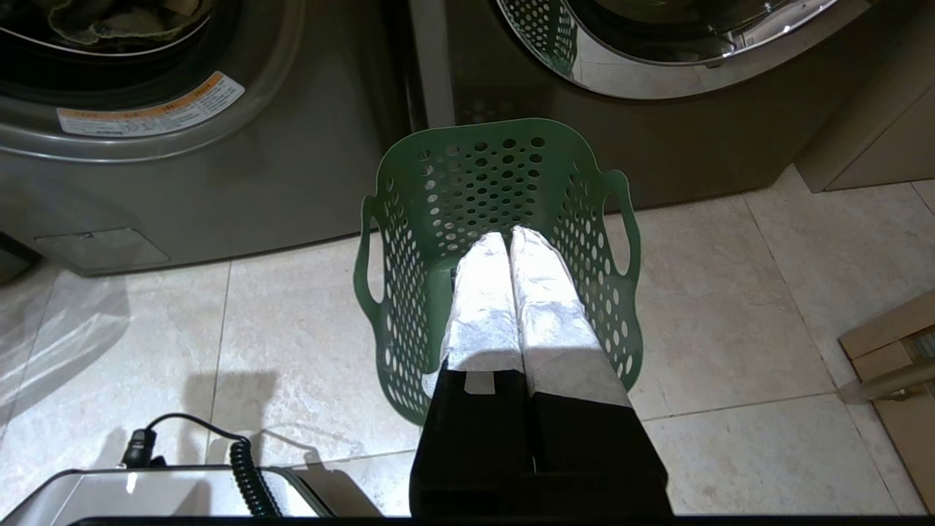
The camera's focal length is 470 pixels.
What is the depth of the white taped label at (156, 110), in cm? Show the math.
Real size ≈ 24.5 cm
Edge pixels: (66, 131), (244, 90)
Size in the image = √((244 - 66)² + (131 - 90)²) = 183 px
Depth = focal length · real size / size in the image = 470 · 24.5 / 183 = 62.9 cm
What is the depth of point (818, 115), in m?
0.737
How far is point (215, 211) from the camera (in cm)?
75.4
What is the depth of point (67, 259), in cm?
80.5
